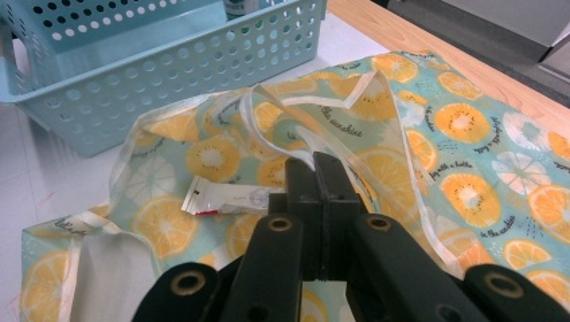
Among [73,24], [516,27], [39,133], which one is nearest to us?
[39,133]

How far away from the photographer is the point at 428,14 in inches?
65.45

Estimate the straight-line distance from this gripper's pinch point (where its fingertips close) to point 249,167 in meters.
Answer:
0.102

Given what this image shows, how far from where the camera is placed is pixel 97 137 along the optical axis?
0.257 m

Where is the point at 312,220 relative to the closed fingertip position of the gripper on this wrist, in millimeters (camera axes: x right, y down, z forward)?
(-1, 11, -29)

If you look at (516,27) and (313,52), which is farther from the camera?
(516,27)

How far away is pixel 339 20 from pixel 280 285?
41.6 centimetres

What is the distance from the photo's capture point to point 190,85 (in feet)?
0.887

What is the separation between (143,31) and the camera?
15.27 inches

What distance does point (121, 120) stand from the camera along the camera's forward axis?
0.258 metres

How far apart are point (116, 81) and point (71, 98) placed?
33 mm

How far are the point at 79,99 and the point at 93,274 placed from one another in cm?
13.1

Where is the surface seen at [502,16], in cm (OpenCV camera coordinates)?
(106.2, -70.4, 141.4)

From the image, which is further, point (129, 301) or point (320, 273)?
point (129, 301)

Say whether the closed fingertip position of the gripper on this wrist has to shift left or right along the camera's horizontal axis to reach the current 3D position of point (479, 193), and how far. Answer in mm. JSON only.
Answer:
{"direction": "right", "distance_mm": 148}

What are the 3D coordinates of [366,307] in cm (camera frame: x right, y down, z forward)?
(1.9, 3.4, 6.8)

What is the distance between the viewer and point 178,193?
0.750 ft

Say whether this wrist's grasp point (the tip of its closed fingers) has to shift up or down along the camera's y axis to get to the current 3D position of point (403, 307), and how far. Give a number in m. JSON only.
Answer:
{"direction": "down", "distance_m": 0.018}

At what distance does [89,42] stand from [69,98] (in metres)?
0.209

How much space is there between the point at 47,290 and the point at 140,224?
64mm

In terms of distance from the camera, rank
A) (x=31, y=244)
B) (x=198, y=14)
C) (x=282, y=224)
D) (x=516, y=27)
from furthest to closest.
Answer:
(x=516, y=27)
(x=198, y=14)
(x=31, y=244)
(x=282, y=224)

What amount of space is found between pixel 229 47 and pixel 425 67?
0.214 m

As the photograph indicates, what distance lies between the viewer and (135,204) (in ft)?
0.721

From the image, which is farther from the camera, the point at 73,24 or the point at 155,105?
the point at 73,24

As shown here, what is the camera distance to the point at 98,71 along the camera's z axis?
21.4 cm

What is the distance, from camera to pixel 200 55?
25.3 cm

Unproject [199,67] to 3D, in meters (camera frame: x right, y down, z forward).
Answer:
(-0.076, -0.084, 0.262)
